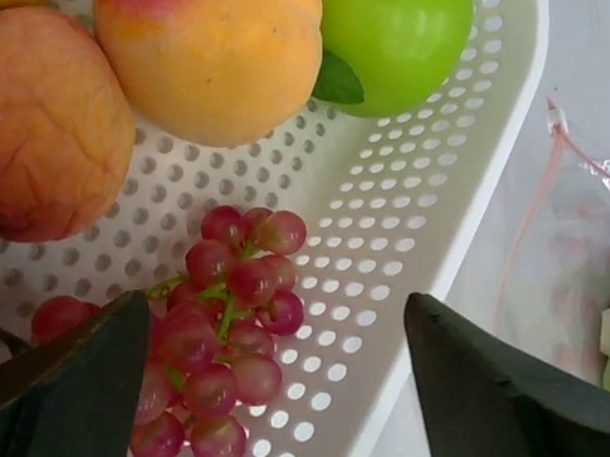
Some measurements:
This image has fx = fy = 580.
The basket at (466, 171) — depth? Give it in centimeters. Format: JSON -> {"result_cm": 23.6}
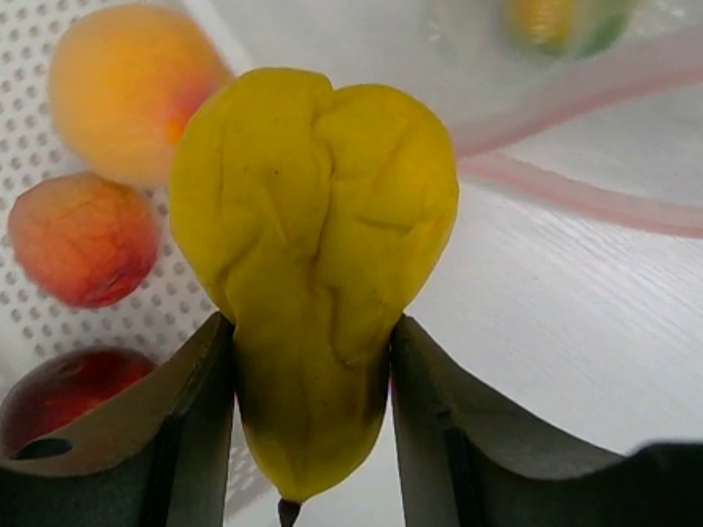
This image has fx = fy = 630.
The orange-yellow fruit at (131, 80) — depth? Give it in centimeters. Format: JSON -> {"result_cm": 23.8}
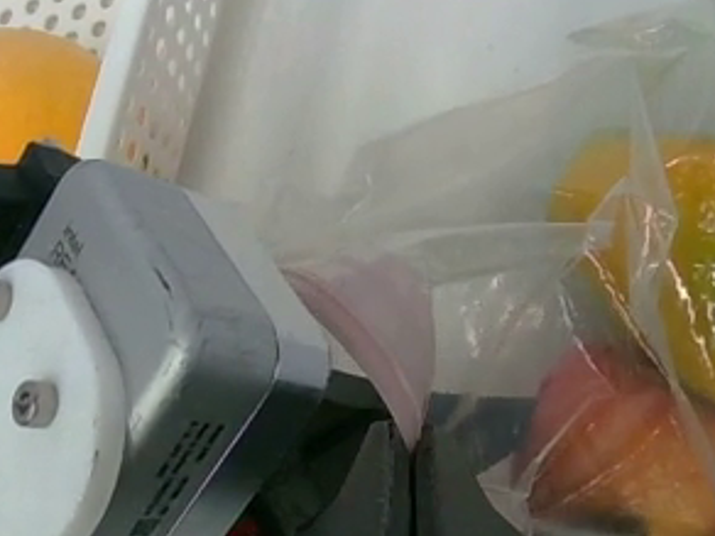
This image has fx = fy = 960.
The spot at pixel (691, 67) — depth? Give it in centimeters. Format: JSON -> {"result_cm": 31.2}
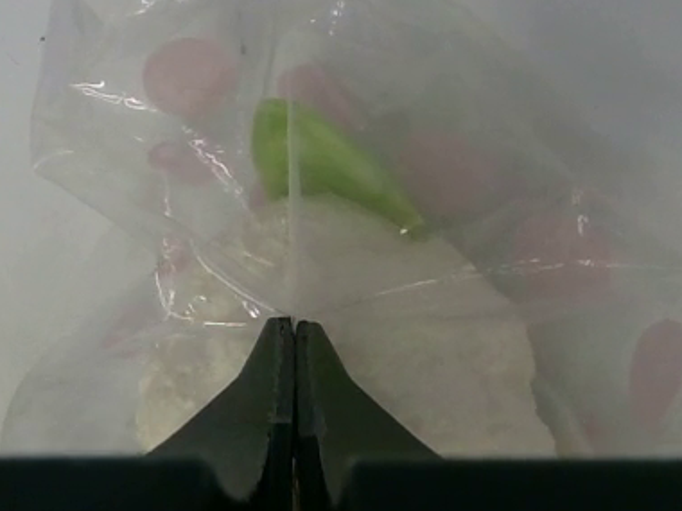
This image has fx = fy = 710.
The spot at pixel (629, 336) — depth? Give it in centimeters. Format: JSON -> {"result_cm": 19.1}
